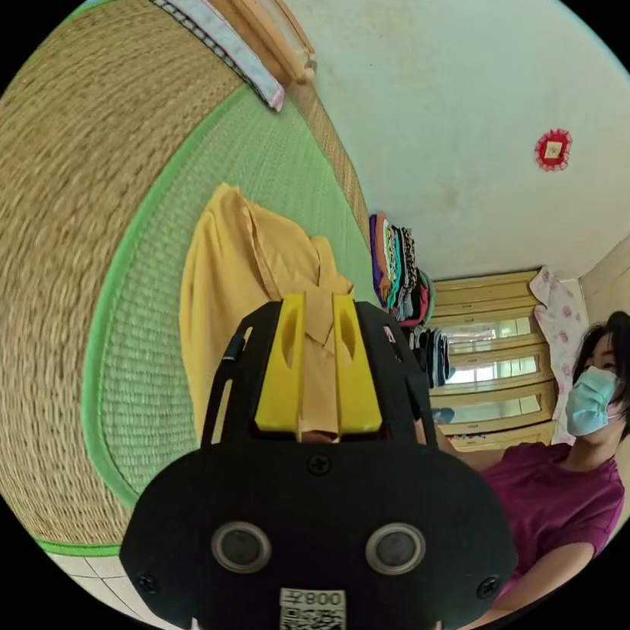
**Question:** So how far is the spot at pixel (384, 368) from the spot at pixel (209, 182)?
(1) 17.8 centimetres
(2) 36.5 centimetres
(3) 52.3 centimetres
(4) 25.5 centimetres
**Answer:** 4

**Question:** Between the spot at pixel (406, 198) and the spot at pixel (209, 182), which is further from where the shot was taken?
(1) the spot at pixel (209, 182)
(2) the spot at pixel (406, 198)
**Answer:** 2

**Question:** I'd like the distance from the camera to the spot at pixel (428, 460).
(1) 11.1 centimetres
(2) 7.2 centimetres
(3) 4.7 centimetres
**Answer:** 3

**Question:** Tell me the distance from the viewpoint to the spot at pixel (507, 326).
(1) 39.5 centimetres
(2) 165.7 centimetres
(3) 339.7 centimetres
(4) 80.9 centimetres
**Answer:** 2

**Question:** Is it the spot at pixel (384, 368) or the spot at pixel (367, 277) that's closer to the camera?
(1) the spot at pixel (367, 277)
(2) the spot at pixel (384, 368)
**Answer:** 2

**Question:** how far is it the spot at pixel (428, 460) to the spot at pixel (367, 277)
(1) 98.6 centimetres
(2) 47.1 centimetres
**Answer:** 1

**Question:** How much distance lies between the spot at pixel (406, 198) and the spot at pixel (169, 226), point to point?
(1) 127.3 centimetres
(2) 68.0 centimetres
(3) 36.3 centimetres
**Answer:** 1

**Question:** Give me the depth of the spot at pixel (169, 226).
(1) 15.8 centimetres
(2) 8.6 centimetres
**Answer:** 1

